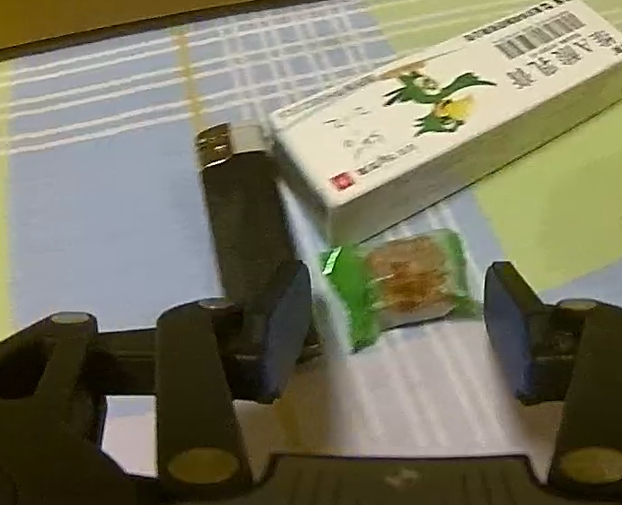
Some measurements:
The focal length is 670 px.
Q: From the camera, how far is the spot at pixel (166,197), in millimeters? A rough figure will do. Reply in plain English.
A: That's 210 mm.
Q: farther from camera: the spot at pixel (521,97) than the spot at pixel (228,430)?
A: Yes
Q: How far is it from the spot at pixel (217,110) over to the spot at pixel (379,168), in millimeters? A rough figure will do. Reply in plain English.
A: Estimated: 74 mm.
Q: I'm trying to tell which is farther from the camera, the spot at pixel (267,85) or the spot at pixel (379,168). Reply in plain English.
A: I'd go with the spot at pixel (267,85).
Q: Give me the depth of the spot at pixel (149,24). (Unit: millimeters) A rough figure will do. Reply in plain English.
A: It's about 250 mm away.
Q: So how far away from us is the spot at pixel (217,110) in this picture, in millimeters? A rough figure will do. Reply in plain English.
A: Depth: 229 mm.
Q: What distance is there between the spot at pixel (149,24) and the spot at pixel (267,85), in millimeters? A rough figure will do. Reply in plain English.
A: Straight line: 59 mm.
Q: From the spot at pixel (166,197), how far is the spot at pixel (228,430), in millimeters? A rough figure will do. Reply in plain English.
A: Looks like 145 mm.
